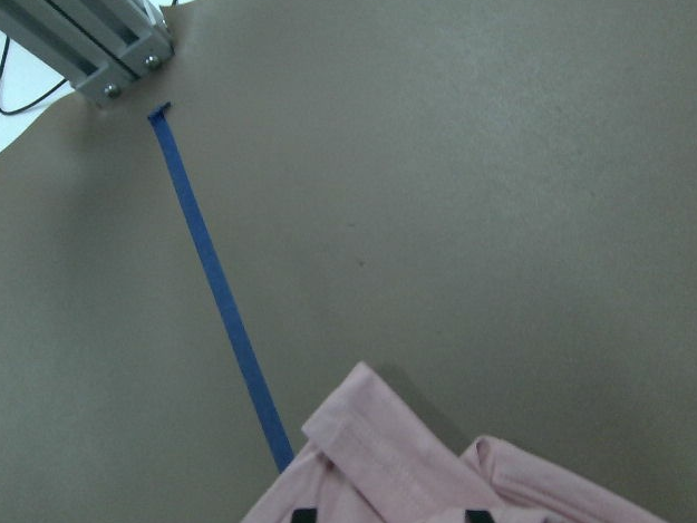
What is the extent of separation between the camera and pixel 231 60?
318mm

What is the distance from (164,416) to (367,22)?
242mm

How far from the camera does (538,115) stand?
24.6 cm

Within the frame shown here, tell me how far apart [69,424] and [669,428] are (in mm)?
289

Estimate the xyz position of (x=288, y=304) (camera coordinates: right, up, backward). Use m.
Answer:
(-0.030, -0.022, -0.260)

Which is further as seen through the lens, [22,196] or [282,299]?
[22,196]

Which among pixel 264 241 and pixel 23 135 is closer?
pixel 264 241

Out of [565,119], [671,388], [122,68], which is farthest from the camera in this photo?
[122,68]

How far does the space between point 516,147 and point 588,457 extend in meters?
0.138

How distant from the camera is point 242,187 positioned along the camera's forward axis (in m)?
0.288

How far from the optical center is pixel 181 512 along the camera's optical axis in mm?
248

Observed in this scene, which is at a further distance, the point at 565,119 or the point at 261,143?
the point at 261,143

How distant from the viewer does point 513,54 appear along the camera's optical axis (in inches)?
10.16

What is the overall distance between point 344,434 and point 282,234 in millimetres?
107

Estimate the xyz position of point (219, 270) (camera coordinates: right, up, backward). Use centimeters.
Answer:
(-7.0, -0.5, -27.9)

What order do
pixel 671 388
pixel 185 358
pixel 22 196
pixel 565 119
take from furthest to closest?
1. pixel 22 196
2. pixel 185 358
3. pixel 565 119
4. pixel 671 388

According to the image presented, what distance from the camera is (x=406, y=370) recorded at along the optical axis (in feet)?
0.759

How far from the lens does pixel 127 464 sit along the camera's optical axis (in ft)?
0.868

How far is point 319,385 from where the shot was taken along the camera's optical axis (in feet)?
0.798

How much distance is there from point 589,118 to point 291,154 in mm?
150

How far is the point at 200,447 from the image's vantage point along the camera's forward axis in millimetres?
254

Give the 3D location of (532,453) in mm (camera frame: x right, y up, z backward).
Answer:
(73, -76, -206)

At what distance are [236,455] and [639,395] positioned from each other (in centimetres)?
17.7
